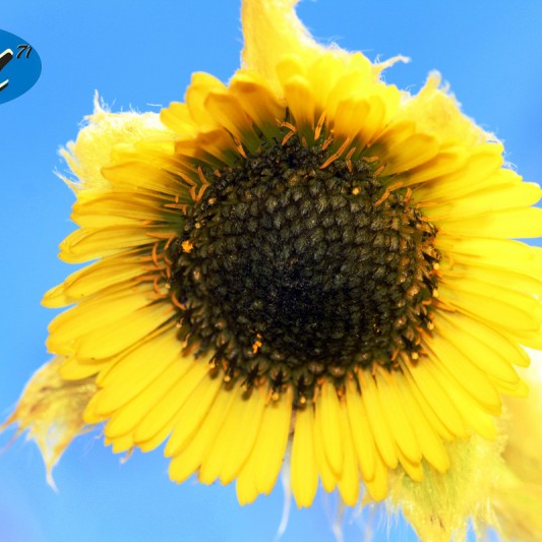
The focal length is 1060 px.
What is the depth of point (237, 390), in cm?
9.4
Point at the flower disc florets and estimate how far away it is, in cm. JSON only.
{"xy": [303, 269], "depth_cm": 8.5}
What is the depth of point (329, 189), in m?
0.09
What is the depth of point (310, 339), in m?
0.09
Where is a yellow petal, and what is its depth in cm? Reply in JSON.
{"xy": [303, 459], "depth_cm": 9.0}
